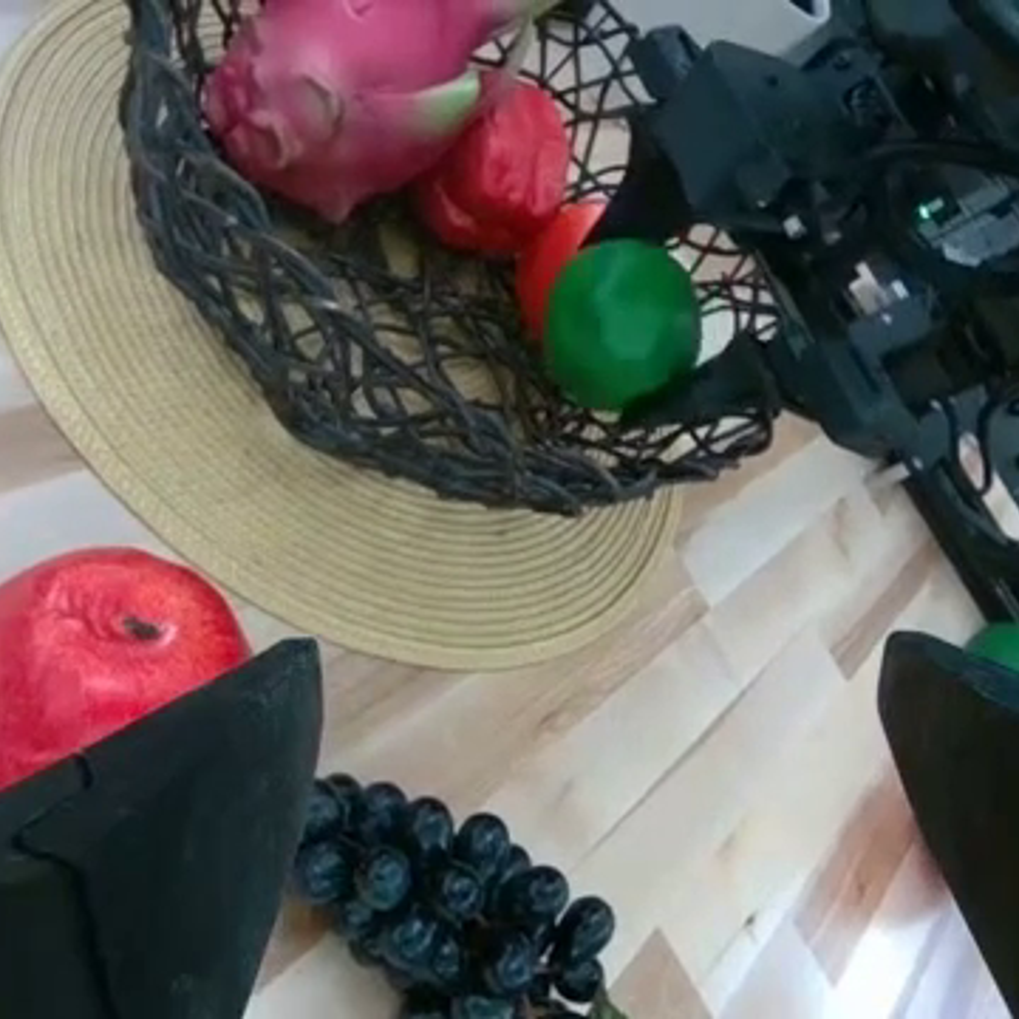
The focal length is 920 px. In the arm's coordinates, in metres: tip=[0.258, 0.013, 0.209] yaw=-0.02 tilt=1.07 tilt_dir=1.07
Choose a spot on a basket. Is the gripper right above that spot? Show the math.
Basket: at (318, 312)
Spot straight below the gripper: (46, 903)
Gap right in the picture ~ 0.009 m
Gap up in the picture ~ 0.151 m
Picture right, in the arm's axes = (cos(yaw), sin(yaw)) = (cos(-0.02), sin(-0.02)) = (1.000, -0.020)
Picture up, in the arm's axes = (-sin(yaw), cos(yaw)) = (0.020, 1.000)
Move = gap right * picture right + gap up * picture up = 0.009 * (1.000, -0.020) + 0.151 * (0.020, 1.000) = (0.012, 0.151) m
New position = tip + move = (0.258, 0.013) + (0.012, 0.151) = (0.270, 0.164) m
Distance to move = sqrt(0.012**2 + 0.151**2) = 0.151 m
Lined up (within 0.02 m)? 0.151 >= 0.02, so no
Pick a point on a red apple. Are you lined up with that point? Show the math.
Red apple: at (103, 632)
Spot straight below the gripper: (46, 903)
Gap right in the picture ~ -0.020 m, after correcting for the viewing angle (in raw pixels, the point is right of the landing spot)
Gap up in the picture ~ 0.052 m
Picture right, in the arm's axes = (cos(yaw), sin(yaw)) = (cos(-0.02), sin(-0.02)) = (1.000, -0.020)
Picture up, in the arm's axes = (-sin(yaw), cos(yaw)) = (0.020, 1.000)
Move = gap right * picture right + gap up * picture up = -0.020 * (1.000, -0.020) + 0.052 * (0.020, 1.000) = (-0.019, 0.052) m
New position = tip + move = (0.258, 0.013) + (-0.019, 0.052) = (0.239, 0.065) m
Distance to move = sqrt((-0.019)**2 + 0.052**2) = 0.055 m
Lined up (within 0.02 m)? 0.055 >= 0.02, so no
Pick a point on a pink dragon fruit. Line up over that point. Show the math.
Pink dragon fruit: at (349, 89)
Spot straight below the gripper: (46, 903)
Gap right in the picture ~ 0.013 m
Gap up in the picture ~ 0.281 m
Picture right, in the arm's axes = (cos(yaw), sin(yaw)) = (cos(-0.02), sin(-0.02)) = (1.000, -0.020)
Picture up, in the arm's axes = (-sin(yaw), cos(yaw)) = (0.020, 1.000)
Move = gap right * picture right + gap up * picture up = 0.013 * (1.000, -0.020) + 0.281 * (0.020, 1.000) = (0.019, 0.281) m
New position = tip + move = (0.258, 0.013) + (0.019, 0.281) = (0.277, 0.294) m
Distance to move = sqrt(0.019**2 + 0.281**2) = 0.282 m
Lined up before moving (within 0.02 m)? 0.282 >= 0.02, so no
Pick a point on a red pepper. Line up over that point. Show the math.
Red pepper: at (493, 188)
Spot straight below the gripper: (46, 903)
Gap right in the picture ~ 0.095 m
Gap up in the picture ~ 0.303 m
Picture right, in the arm's axes = (cos(yaw), sin(yaw)) = (cos(-0.02), sin(-0.02)) = (1.000, -0.020)
Picture up, in the arm's axes = (-sin(yaw), cos(yaw)) = (0.020, 1.000)
Move = gap right * picture right + gap up * picture up = 0.095 * (1.000, -0.020) + 0.303 * (0.020, 1.000) = (0.101, 0.301) m
New position = tip + move = (0.258, 0.013) + (0.101, 0.301) = (0.359, 0.314) m
Distance to move = sqrt(0.101**2 + 0.301**2) = 0.317 m
Lined up before moving (within 0.02 m)? 0.317 >= 0.02, so no
